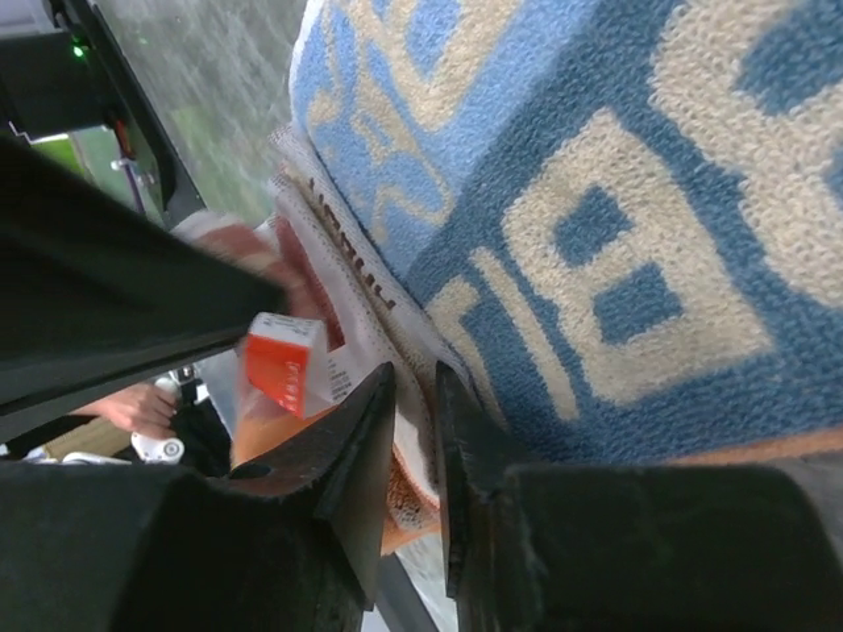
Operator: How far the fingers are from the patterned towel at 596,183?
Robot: 84 millimeters.
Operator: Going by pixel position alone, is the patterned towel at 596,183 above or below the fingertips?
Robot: Above.
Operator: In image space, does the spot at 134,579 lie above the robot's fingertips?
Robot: No.
